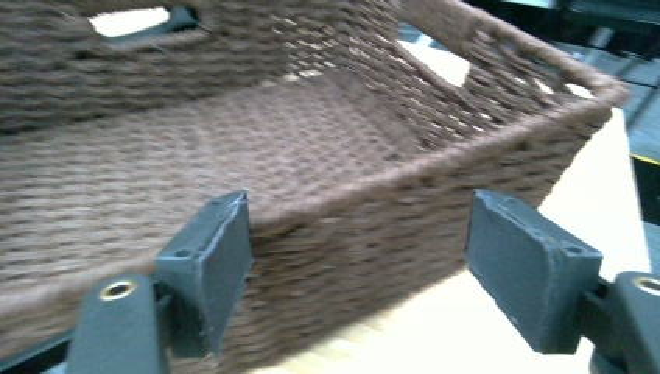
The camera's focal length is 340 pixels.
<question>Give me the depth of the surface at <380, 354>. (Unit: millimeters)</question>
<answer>202 millimetres</answer>
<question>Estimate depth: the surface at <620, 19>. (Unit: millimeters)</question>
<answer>1209 millimetres</answer>
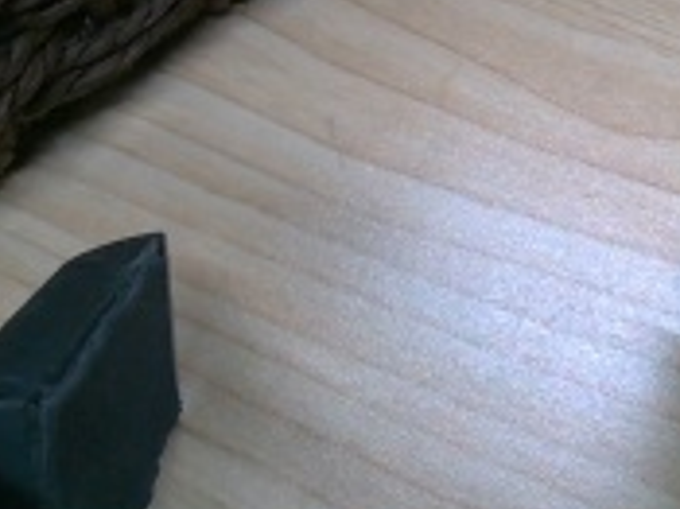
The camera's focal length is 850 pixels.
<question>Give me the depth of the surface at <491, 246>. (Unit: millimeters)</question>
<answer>120 millimetres</answer>
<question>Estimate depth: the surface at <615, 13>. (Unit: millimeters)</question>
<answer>140 millimetres</answer>
